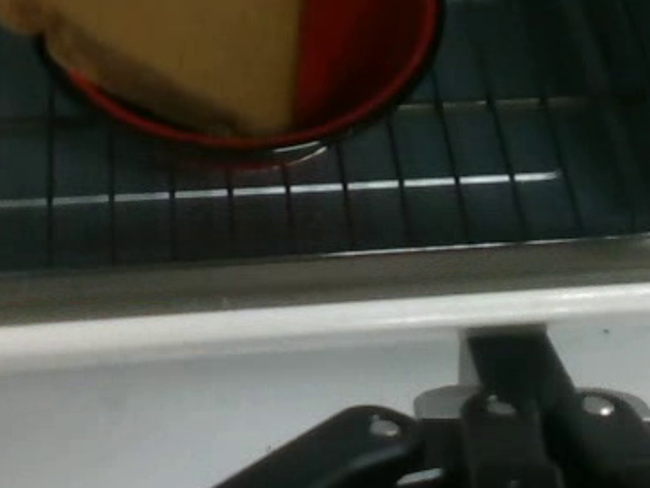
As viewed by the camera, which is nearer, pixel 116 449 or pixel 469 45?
pixel 116 449

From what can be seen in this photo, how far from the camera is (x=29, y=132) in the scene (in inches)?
17.98

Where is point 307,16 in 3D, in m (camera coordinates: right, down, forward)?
(-0.007, -0.095, 0.446)

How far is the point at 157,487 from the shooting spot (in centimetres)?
35.0

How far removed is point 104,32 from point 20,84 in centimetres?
11.6

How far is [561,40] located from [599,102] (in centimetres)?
4.0

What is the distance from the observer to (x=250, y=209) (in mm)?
446

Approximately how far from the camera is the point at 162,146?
360mm

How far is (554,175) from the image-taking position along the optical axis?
46.2 cm

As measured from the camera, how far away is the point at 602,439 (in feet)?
0.429

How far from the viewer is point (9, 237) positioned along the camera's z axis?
432mm

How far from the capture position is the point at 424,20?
393 millimetres

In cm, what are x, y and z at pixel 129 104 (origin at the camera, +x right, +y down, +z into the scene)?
(-6.9, -4.9, 37.8)

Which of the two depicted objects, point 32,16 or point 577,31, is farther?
point 577,31

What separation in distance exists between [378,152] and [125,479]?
181mm

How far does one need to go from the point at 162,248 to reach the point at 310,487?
0.318 metres

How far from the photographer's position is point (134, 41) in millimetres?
375

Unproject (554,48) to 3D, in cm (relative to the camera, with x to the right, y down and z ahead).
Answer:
(10.7, -9.1, 49.6)

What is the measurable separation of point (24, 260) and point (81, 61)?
3.84 inches

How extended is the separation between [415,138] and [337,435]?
0.343 meters
